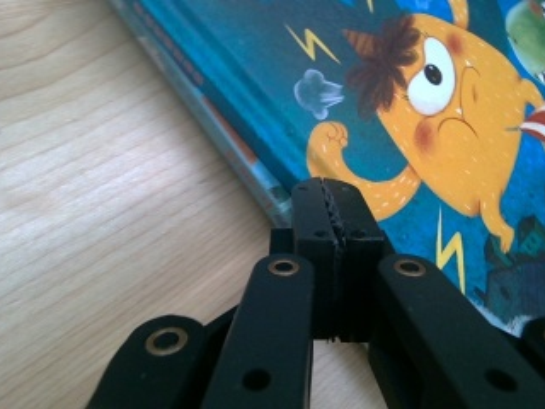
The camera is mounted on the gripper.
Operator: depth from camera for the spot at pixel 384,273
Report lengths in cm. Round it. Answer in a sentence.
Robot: It's roughly 7 centimeters from the lens.
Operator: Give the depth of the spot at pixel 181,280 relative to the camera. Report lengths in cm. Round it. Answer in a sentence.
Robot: It's roughly 12 centimeters from the lens.
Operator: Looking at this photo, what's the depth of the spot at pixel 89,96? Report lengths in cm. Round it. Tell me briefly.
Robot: 12 centimeters from the camera.
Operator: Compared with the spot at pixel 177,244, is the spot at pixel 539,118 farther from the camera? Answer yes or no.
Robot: yes
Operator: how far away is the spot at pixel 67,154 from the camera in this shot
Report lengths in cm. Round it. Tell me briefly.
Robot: About 11 centimeters.
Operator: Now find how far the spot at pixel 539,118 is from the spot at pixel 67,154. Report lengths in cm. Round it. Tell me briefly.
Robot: approx 21 centimeters
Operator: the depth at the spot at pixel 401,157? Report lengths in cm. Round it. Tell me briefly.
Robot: Roughly 13 centimeters.
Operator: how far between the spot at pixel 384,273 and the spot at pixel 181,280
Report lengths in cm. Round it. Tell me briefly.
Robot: Approximately 7 centimeters.
